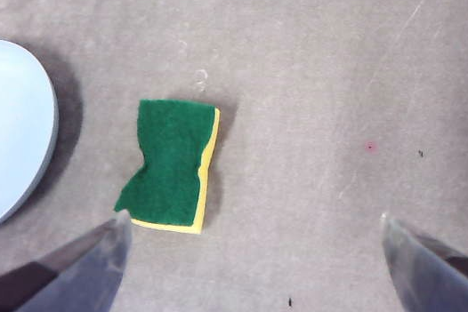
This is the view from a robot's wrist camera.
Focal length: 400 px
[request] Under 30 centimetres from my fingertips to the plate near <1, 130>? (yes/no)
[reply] No
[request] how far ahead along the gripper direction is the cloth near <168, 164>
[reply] 17.4 centimetres forward.
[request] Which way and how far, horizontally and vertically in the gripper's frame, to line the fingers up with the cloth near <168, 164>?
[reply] The alignment correction needed for the cloth near <168, 164> in the gripper's frame is 7.0 centimetres left and 5.5 centimetres down.
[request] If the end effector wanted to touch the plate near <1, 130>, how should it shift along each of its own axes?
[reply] It's 24.5 centimetres left, 5.2 centimetres down and 25.1 centimetres forward.
